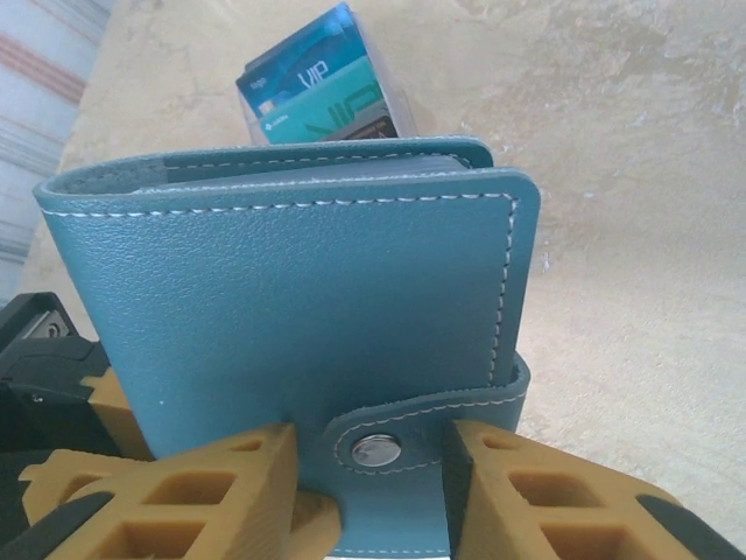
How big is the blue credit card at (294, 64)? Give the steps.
Real size ≈ 9.3 cm
Edges: (244, 95), (357, 27)
Size in the image = sqrt((357 - 244)^2 + (95 - 27)^2) = 132 px
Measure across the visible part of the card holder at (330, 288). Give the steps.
Real size ≈ 7.1 cm
Edges: (111, 360), (514, 343)
Size in the image = sqrt((514 - 111)^2 + (360 - 343)^2) = 403 px
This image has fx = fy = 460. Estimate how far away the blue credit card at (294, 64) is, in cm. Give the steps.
Distance = focal length * real size / size in the image = 460 * 9.3 / 132 = 32.4 cm
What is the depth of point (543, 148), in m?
0.292
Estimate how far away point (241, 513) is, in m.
0.059
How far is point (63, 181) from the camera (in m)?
0.070
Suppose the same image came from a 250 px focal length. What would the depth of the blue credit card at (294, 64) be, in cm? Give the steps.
Distance = focal length * real size / size in the image = 250 * 9.3 / 132 = 17.6 cm
